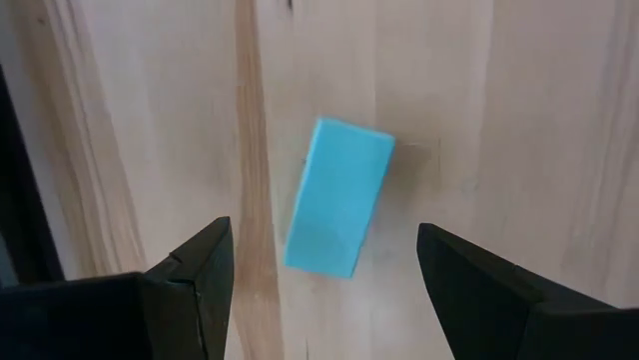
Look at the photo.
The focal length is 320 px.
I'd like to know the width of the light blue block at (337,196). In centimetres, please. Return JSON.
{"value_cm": 3.0}
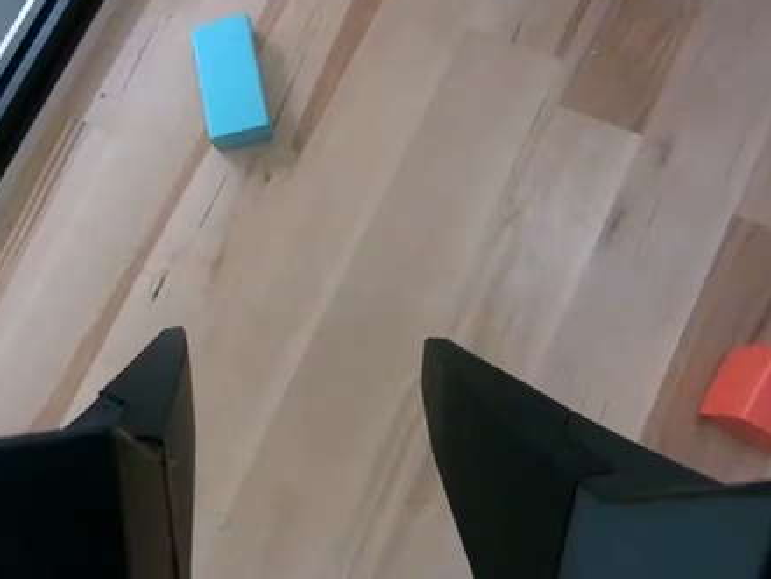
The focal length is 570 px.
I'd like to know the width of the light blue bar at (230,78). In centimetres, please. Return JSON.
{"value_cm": 2.9}
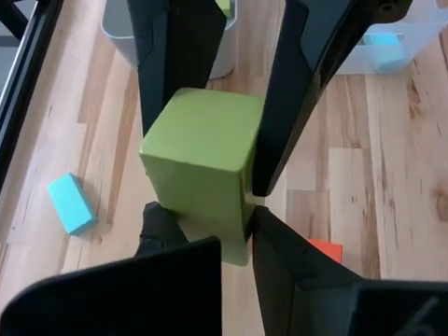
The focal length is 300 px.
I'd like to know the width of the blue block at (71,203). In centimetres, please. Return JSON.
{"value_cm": 3.3}
